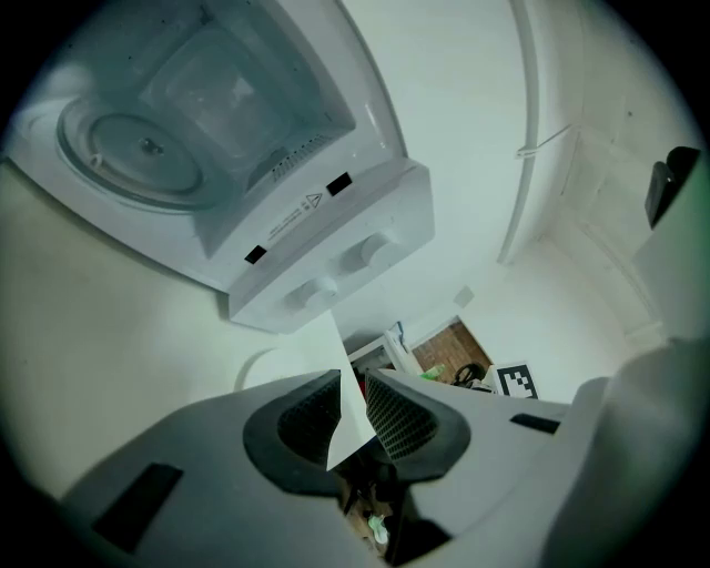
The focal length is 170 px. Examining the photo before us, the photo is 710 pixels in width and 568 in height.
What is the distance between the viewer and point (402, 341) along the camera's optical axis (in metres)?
1.46

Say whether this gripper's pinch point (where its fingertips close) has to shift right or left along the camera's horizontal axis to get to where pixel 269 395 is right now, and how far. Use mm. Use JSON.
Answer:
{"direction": "left", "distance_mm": 49}

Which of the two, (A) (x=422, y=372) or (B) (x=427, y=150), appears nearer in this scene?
(B) (x=427, y=150)

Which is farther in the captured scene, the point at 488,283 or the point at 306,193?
the point at 488,283

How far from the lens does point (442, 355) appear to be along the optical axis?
1759mm

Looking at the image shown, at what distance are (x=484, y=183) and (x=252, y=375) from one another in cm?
117.3

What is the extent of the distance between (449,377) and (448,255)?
4.724 feet

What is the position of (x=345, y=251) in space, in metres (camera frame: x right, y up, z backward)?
(-0.008, 0.035, -0.157)

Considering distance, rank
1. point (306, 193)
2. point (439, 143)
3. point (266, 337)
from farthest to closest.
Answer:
point (439, 143) → point (266, 337) → point (306, 193)

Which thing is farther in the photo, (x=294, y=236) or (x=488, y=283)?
(x=488, y=283)

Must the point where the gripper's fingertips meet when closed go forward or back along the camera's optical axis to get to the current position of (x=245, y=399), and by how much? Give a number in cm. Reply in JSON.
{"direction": "back", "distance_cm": 4.8}

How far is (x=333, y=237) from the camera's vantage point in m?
0.14

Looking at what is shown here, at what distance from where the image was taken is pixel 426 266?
105.3cm

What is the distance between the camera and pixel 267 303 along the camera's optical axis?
0.555 feet

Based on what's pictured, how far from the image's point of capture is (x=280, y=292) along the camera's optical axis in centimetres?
16.4

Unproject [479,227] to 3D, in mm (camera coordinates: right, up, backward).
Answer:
(868, 413, -963)

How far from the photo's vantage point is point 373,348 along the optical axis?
1.18 meters

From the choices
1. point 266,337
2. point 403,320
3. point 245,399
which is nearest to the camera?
point 245,399

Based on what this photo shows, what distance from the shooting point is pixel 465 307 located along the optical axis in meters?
1.73

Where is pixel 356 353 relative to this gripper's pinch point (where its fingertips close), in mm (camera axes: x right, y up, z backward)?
(14, -444, -1111)

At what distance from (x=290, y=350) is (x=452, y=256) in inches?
47.47

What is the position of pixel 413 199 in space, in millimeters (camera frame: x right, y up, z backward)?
(54, 81, -138)

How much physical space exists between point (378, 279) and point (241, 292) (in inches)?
32.41

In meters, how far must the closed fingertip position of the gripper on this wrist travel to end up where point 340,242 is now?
0.10

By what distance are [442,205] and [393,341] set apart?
0.94m

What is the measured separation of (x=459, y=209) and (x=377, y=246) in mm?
911

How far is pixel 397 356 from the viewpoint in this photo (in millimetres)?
1111
